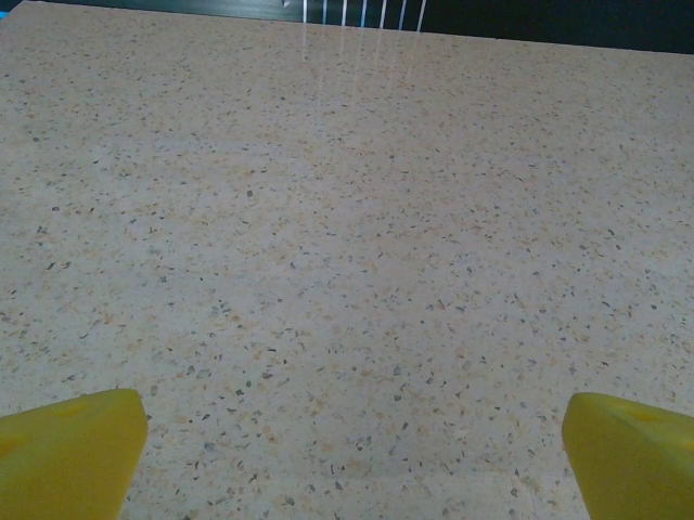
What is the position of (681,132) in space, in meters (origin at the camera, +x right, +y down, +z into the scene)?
(0.266, -0.101, 0.332)

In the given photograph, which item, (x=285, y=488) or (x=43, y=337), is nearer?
(x=285, y=488)

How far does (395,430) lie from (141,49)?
34.9 centimetres

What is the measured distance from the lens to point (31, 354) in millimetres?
167

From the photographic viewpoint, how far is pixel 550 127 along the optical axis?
0.32 m

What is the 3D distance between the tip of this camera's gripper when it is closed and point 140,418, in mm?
47

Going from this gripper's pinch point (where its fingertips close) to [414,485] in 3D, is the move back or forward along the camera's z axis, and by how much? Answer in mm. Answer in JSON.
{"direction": "forward", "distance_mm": 56}

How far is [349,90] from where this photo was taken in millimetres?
325

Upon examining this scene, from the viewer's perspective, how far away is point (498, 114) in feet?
1.06

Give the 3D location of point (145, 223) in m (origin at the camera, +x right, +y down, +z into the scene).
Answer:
(-0.104, -0.019, 0.218)

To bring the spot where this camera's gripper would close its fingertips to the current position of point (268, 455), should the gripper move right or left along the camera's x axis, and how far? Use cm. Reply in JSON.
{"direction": "left", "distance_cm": 3.0}

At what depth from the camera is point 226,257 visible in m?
0.21

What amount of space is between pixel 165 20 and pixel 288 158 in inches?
9.09

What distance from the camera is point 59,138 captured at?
0.844 ft

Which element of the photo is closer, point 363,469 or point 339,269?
point 363,469

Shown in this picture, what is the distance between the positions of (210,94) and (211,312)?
0.19 metres

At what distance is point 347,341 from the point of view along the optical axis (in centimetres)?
18.4

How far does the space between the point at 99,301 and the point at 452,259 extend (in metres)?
0.17

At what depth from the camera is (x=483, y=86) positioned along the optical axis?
35.1 cm

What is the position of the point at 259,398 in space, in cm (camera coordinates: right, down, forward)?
(-3.4, 5.4, 16.5)

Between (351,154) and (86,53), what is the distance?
0.23m

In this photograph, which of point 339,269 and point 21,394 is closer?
point 21,394

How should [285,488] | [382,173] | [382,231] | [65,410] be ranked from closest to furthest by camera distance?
[65,410]
[285,488]
[382,231]
[382,173]

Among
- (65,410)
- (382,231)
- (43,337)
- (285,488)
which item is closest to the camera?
(65,410)

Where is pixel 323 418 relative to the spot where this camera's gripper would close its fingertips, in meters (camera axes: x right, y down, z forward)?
(-0.010, 0.027, 0.069)

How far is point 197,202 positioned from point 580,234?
0.22 meters

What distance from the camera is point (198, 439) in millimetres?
153
